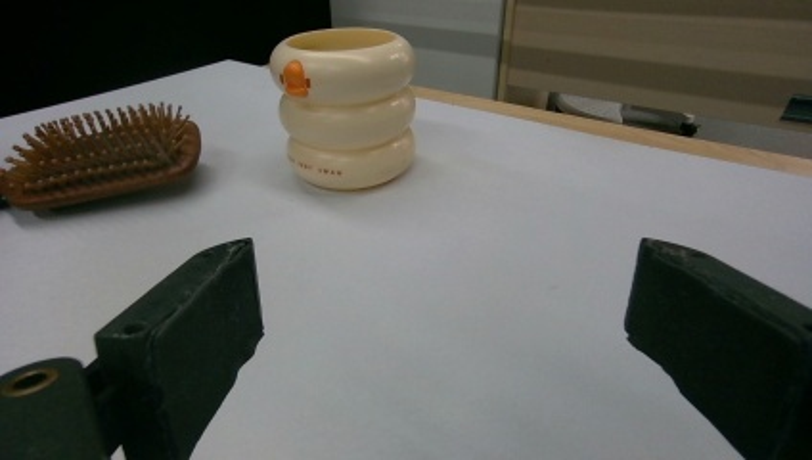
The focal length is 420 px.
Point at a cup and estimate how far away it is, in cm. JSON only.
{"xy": [341, 68], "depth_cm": 25.8}
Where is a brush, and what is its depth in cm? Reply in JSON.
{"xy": [94, 156], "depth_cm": 30.8}
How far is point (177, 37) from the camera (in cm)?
134.6
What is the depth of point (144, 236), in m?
0.27
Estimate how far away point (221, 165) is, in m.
0.35
